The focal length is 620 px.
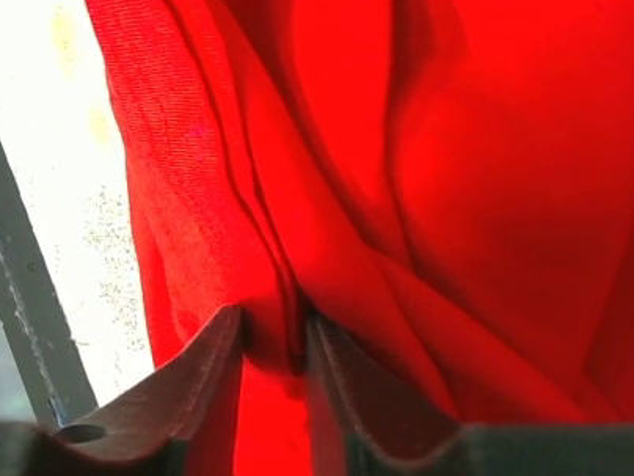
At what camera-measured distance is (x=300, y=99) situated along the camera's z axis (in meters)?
0.123

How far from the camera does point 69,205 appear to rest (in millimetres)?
300

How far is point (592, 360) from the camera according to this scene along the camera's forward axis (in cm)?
12.1

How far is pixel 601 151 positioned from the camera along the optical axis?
0.341 feet

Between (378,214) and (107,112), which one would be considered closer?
(378,214)

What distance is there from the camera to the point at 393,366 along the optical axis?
0.391 ft

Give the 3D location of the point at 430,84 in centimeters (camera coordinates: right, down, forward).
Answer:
(2.1, -2.9, 11.8)

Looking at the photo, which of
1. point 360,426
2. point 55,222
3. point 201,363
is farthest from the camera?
point 55,222

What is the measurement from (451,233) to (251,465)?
0.249ft

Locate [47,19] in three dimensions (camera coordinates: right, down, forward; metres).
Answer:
(-0.119, -0.097, 0.265)

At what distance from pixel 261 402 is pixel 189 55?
3.07 inches

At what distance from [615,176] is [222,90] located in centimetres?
7.2

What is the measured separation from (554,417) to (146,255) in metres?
0.130

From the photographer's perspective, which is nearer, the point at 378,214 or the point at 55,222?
the point at 378,214

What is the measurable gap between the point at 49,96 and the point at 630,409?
0.267 metres

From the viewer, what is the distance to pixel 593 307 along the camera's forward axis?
113 mm

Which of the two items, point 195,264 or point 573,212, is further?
point 195,264

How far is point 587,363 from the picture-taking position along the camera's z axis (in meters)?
0.121

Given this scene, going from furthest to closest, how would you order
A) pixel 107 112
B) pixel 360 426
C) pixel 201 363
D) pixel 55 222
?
pixel 55 222
pixel 107 112
pixel 201 363
pixel 360 426

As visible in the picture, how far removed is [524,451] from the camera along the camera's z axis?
0.113 ft

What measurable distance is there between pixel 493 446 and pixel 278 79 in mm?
103

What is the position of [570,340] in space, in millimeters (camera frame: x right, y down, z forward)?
(47, 19, 116)

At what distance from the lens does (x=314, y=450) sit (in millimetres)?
116
